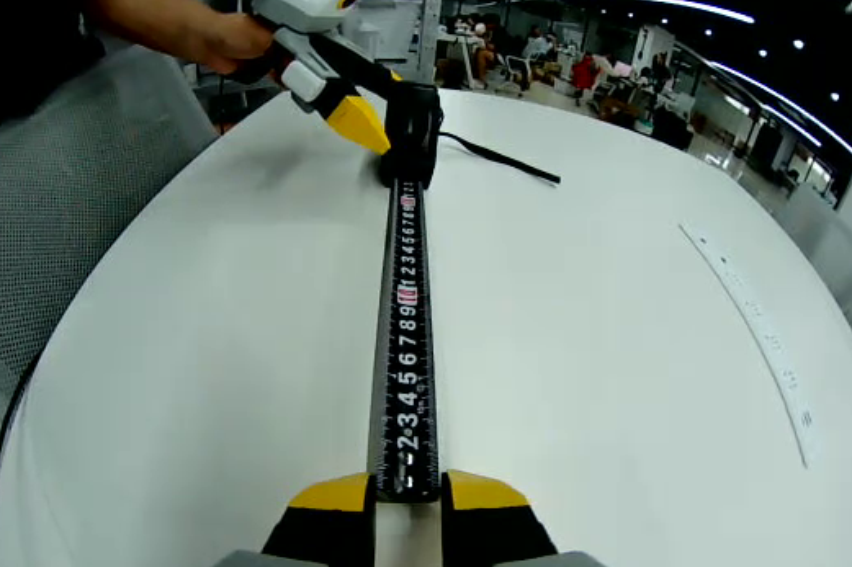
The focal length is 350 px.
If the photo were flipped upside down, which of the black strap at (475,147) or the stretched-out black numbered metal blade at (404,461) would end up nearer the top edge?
The stretched-out black numbered metal blade
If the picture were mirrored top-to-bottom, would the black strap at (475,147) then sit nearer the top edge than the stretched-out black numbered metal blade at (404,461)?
No
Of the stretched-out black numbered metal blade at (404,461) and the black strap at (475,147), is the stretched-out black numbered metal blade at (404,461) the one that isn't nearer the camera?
No
